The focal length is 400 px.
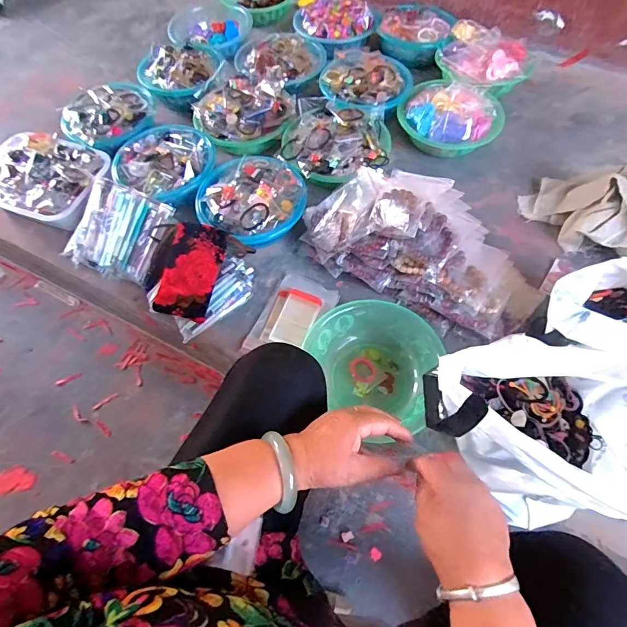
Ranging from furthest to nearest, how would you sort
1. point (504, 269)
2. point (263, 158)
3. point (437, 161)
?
point (437, 161), point (263, 158), point (504, 269)

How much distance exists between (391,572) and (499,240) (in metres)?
0.676

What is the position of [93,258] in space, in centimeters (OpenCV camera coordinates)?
(-41.3, -10.3, 74.9)

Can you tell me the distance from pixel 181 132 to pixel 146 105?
0.469ft

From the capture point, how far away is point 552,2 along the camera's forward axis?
1.051 metres

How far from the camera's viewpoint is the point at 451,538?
12.70 inches

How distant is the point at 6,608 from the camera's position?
23.9cm

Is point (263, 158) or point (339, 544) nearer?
point (339, 544)

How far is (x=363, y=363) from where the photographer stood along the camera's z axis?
2.343ft

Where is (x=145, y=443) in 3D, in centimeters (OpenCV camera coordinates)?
(-37.0, 28.7, 87.8)

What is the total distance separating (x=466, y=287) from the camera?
68.9 cm

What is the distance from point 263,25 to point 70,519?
54.06 inches

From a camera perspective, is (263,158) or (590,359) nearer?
(590,359)

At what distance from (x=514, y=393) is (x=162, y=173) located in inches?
30.79

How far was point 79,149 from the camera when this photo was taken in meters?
0.893

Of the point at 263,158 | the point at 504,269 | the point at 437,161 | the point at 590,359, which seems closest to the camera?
the point at 590,359

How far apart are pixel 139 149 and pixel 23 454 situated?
695 millimetres

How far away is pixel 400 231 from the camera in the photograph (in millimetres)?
683

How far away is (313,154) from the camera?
0.859 m

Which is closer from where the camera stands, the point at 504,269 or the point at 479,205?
the point at 504,269

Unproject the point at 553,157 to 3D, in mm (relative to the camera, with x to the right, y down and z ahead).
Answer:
(534, -346, 886)

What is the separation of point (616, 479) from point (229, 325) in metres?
0.627

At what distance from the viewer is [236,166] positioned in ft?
2.779
